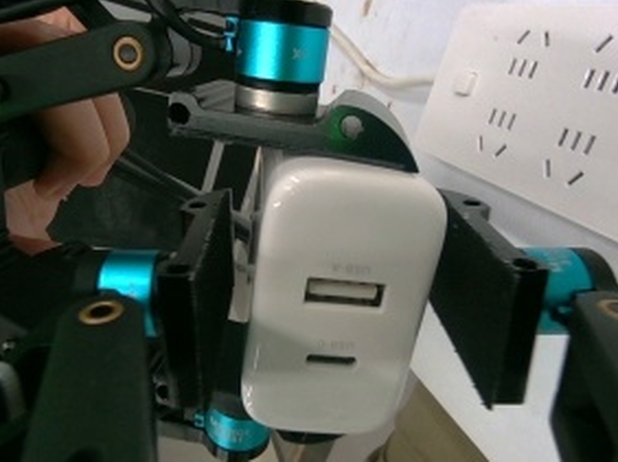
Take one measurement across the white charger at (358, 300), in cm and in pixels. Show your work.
Physical size ≈ 2.4 cm
Edge pixels: (254, 287), (423, 309)
Size in pixels = sqrt((423 - 254)^2 + (309 - 287)^2) = 170 px
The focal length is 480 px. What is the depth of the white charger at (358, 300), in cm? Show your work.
Distance = focal length * physical size / size in pixels = 480 * 2.4 / 170 = 6.8 cm
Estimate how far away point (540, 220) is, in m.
0.24
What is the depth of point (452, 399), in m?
0.27
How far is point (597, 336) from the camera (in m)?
0.07
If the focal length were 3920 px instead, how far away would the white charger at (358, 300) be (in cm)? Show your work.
Distance = focal length * physical size / size in pixels = 3920 * 2.4 / 170 = 55.3 cm
